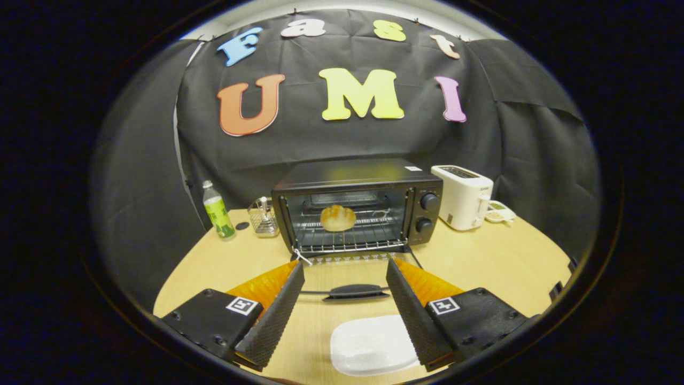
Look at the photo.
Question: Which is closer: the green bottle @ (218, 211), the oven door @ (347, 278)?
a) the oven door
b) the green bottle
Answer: a

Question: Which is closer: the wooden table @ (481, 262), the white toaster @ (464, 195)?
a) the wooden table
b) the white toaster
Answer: a

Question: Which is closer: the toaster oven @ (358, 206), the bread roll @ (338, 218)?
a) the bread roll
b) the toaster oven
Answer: a

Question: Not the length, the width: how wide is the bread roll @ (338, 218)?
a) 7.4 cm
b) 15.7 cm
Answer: a

